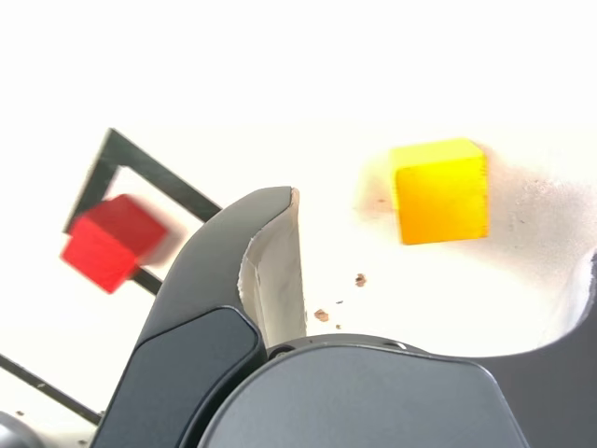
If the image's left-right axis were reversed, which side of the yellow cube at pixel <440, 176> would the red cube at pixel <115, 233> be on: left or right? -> Right
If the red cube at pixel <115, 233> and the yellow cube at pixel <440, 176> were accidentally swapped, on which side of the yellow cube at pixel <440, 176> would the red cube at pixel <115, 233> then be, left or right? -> Right
